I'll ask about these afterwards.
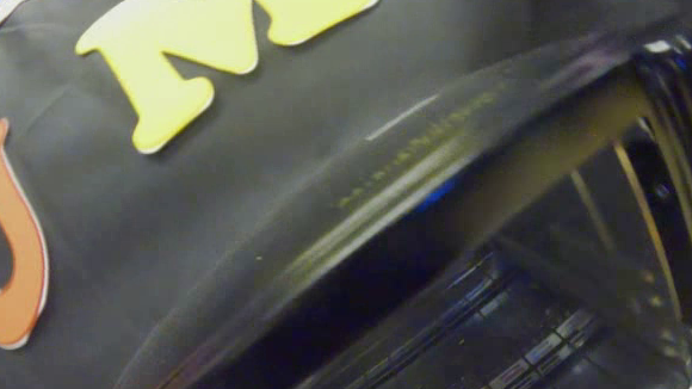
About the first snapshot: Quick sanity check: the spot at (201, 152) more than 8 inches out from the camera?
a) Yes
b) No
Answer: a
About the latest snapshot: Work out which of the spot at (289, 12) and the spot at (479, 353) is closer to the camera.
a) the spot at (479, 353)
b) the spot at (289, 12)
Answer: a
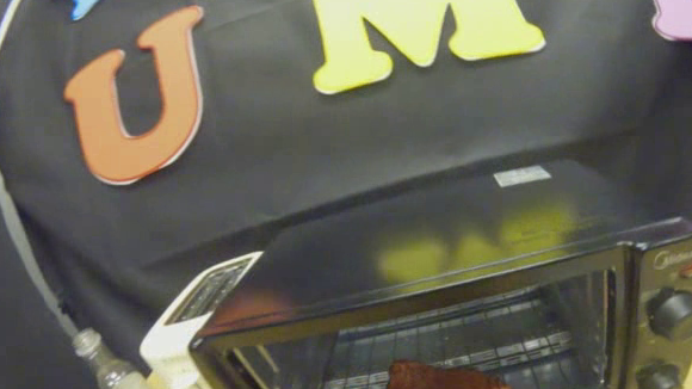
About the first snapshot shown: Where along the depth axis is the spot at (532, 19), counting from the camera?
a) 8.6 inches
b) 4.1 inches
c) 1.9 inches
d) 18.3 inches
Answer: d
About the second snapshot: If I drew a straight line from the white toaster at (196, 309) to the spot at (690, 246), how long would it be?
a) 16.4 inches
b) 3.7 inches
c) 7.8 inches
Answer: a
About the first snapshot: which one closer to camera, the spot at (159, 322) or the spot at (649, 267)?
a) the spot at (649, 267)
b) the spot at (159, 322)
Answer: a
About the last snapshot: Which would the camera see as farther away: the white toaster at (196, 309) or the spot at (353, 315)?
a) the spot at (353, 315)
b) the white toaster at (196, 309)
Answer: b
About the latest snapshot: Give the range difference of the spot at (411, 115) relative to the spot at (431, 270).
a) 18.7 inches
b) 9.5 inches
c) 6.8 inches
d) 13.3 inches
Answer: d
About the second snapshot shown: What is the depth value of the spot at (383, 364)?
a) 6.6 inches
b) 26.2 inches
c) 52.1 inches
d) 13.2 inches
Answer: d
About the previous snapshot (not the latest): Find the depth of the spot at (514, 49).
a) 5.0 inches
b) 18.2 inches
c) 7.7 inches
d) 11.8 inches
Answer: b
